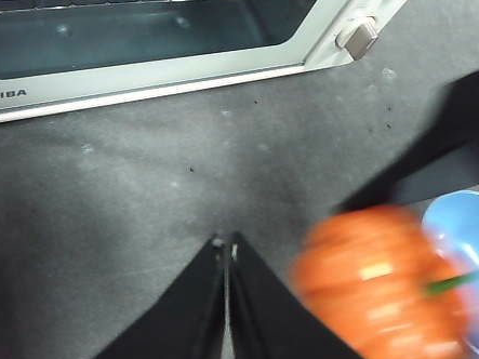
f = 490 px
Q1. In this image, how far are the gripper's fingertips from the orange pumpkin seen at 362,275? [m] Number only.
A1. 0.122

